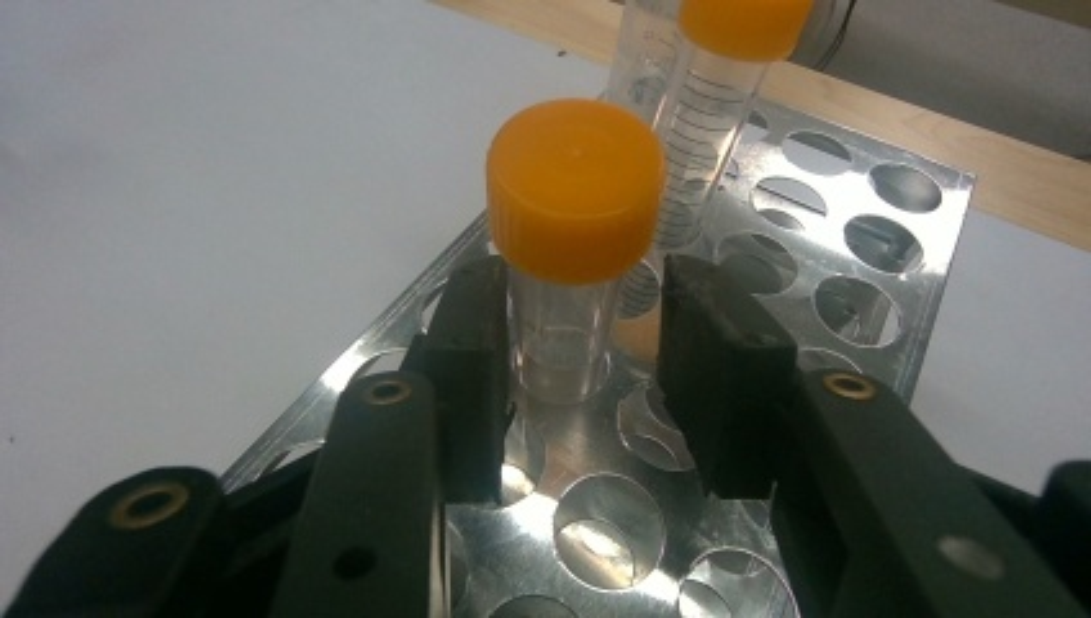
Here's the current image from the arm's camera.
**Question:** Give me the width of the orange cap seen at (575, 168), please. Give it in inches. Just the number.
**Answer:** 0.7

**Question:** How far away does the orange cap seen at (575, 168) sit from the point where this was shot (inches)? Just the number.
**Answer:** 2.4

